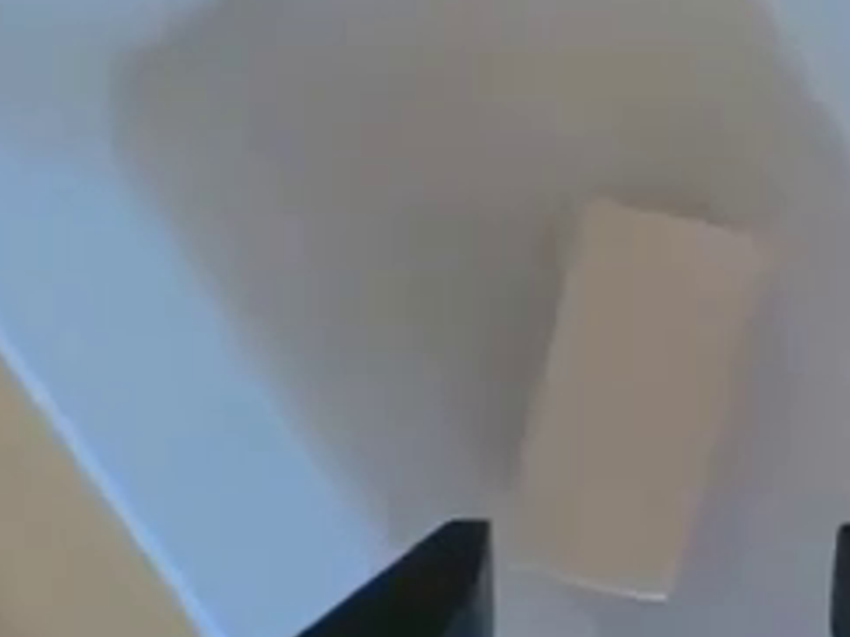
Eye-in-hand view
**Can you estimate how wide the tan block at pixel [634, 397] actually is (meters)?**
0.032 m

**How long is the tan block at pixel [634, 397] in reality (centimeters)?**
6.3 cm

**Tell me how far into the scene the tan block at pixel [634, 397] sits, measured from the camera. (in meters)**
0.185 m

